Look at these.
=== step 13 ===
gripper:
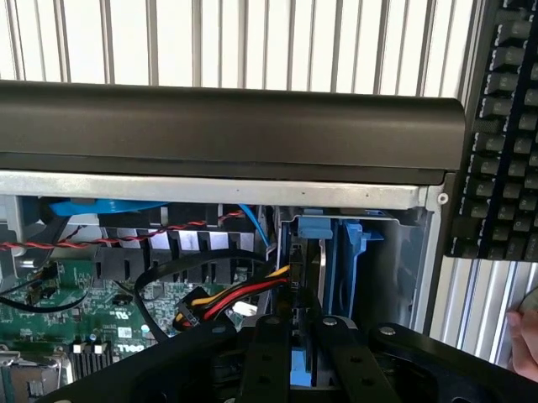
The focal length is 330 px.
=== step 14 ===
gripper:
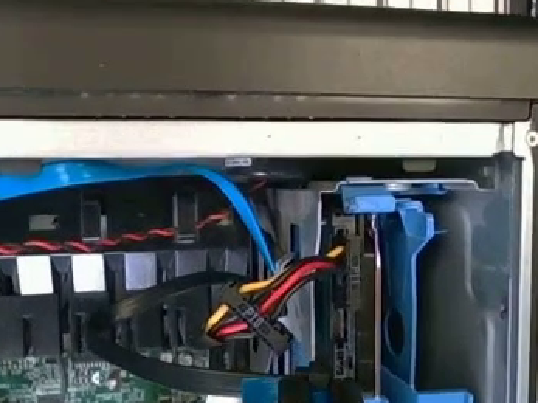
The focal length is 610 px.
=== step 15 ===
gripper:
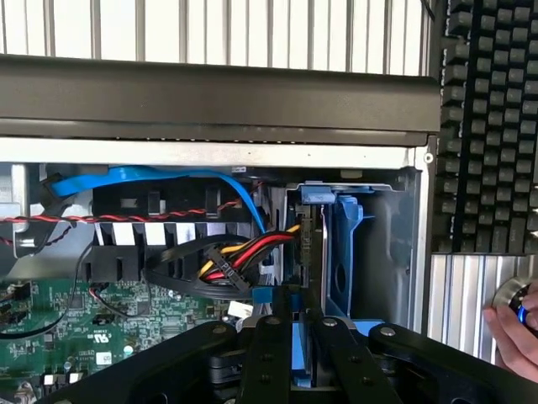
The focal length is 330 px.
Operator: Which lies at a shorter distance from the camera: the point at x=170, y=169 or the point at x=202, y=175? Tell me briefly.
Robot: The point at x=170, y=169 sits closer.
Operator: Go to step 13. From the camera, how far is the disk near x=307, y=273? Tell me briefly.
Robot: It's about 0.17 metres away.
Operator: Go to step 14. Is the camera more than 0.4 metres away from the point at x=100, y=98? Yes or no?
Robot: no
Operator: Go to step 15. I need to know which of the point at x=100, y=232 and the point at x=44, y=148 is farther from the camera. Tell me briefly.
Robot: The point at x=100, y=232 lies farther out.
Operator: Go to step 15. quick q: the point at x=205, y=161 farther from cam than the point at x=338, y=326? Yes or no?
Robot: yes
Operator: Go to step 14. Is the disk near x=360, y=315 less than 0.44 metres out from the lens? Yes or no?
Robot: yes
